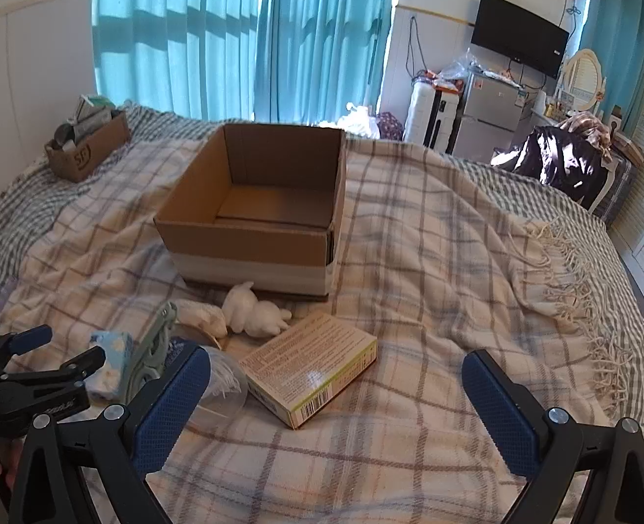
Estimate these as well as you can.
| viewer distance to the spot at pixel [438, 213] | 443mm. |
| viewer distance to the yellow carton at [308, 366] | 233mm. |
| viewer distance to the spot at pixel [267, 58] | 1904mm. |
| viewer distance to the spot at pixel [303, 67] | 1987mm. |
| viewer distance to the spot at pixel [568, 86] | 1379mm. |
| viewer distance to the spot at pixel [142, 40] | 811mm. |
